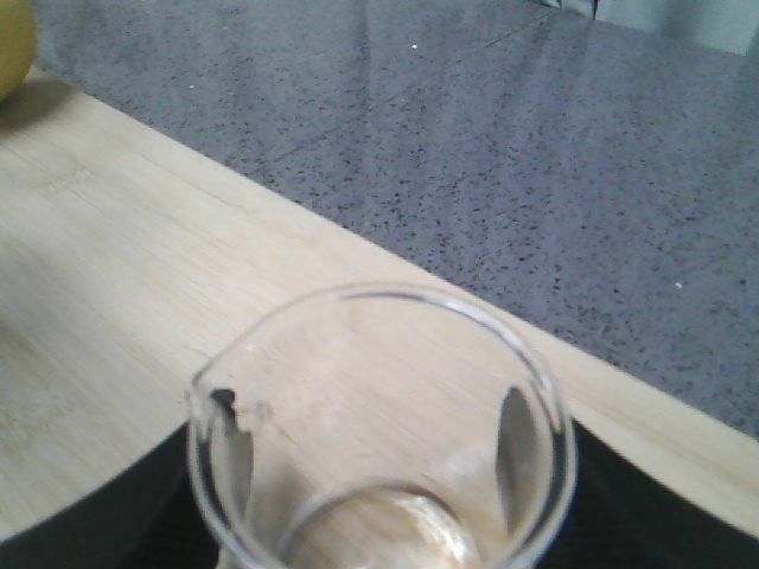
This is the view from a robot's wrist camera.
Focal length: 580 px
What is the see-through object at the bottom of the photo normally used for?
Holding drinks

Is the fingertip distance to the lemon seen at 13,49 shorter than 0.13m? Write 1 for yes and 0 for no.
0

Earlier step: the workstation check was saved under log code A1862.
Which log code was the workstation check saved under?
A1862

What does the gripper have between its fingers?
The gripper has a clear glass between its dark fingers.

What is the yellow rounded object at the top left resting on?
The yellow rounded object is resting on the pale wooden surface.

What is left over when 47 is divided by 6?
The remainder is 5, because 6 times 7 is 42.

